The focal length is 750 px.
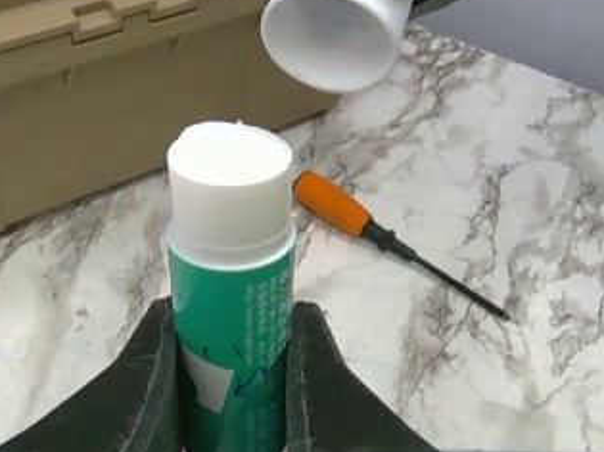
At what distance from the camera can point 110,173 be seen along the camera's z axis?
0.560m

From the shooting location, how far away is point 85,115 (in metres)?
0.498

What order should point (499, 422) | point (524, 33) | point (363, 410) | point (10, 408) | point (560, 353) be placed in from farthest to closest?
point (524, 33) → point (560, 353) → point (499, 422) → point (10, 408) → point (363, 410)

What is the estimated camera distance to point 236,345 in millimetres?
113

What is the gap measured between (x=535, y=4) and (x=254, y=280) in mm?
719

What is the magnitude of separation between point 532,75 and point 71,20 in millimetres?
487

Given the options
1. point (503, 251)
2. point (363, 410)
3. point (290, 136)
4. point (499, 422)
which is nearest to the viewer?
point (363, 410)

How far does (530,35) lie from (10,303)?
0.564 m

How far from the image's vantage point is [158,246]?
1.818ft

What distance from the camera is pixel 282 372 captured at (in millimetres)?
105

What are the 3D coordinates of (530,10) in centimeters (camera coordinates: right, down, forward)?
(22.7, -21.5, 75.6)

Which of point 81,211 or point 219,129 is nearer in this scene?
point 219,129

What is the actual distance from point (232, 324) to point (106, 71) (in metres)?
0.402

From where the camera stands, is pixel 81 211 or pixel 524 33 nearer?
pixel 81 211

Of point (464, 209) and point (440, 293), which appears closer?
point (440, 293)

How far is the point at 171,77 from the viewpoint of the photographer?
0.519 m

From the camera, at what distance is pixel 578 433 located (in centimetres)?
49.8

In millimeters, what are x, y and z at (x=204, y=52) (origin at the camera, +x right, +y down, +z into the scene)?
(-68, -120, 517)

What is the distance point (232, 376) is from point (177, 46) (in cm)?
41.4

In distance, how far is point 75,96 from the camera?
0.481m

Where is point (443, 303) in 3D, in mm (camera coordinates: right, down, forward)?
(103, 57, 553)

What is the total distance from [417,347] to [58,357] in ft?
0.795

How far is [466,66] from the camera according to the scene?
74.4cm
